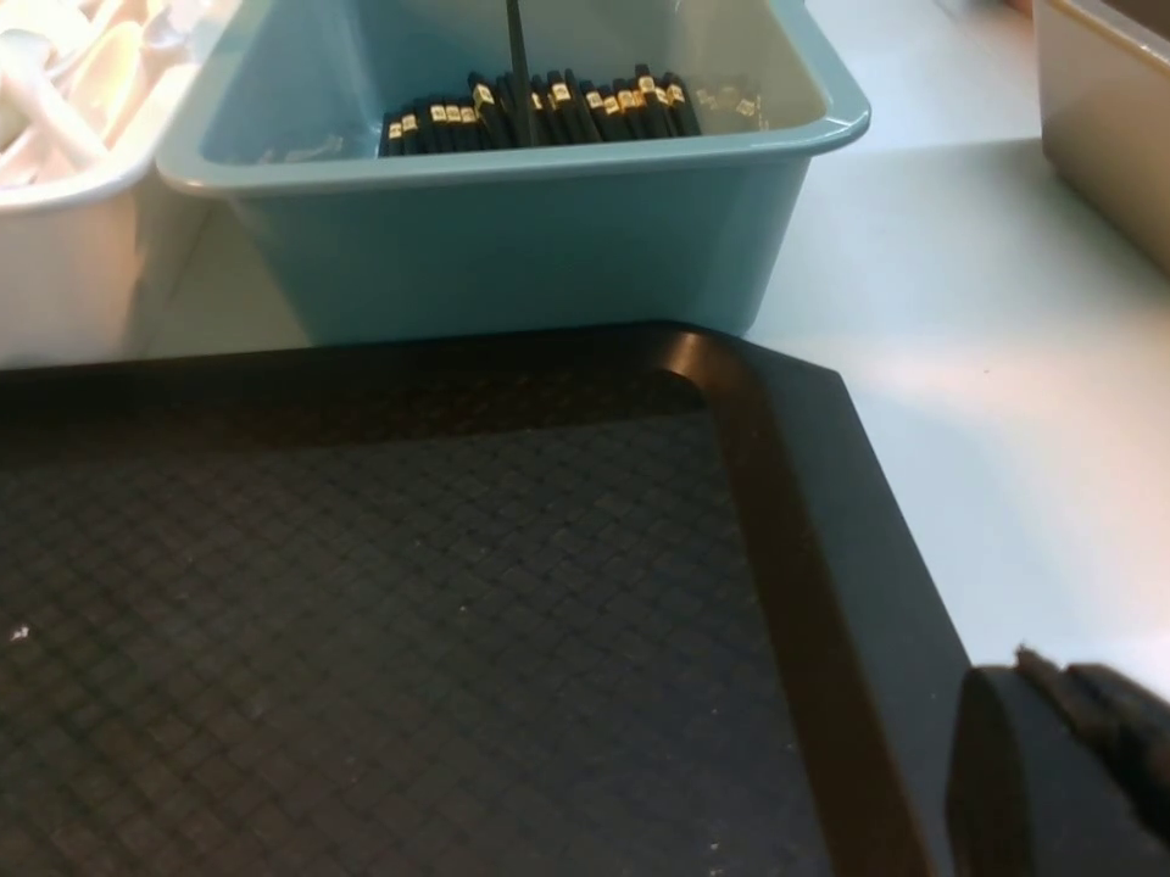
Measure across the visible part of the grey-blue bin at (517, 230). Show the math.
Physical size: about 20.1 cm
Opposite edges: (161, 171), (806, 171)
Size in pixels = 806 - 161 = 645 px
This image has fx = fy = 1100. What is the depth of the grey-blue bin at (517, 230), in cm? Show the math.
Depth = focal length * physical size / size in pixels = 1100 * 20.1 / 645 = 34.3 cm
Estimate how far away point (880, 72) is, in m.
0.638
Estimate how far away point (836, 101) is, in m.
0.361
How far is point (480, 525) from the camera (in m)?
0.330
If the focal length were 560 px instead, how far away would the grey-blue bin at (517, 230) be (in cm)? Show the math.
Depth = focal length * physical size / size in pixels = 560 * 20.1 / 645 = 17.5 cm
